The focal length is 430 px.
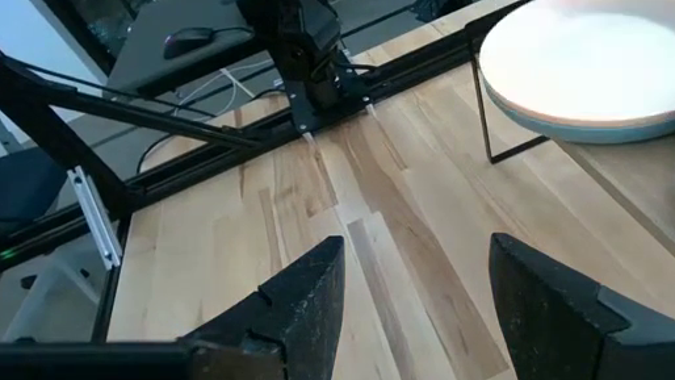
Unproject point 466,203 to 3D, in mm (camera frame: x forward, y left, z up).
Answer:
(475, -149, -15)

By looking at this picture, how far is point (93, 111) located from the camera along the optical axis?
1.975ft

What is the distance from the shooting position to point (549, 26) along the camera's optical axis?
0.366 meters

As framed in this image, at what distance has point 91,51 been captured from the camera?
3.322 m

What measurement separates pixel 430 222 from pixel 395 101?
26.2 centimetres

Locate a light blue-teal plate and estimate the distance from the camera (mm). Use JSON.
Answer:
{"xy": [581, 134], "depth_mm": 273}

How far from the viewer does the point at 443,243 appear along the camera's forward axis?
449mm

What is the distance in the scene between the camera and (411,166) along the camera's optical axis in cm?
55.0

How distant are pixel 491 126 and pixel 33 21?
138.27 inches

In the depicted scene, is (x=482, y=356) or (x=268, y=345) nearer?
(x=268, y=345)

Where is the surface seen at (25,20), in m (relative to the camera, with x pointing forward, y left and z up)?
(3.003, 2.072, 1.135)

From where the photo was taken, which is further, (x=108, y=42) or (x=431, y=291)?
(x=108, y=42)

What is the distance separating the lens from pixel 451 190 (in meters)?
0.496

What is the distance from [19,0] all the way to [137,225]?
3.161 meters

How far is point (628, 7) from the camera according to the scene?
1.168ft

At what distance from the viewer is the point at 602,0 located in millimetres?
357

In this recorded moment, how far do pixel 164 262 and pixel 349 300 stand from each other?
289 mm

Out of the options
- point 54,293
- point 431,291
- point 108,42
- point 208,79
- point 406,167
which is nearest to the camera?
point 431,291
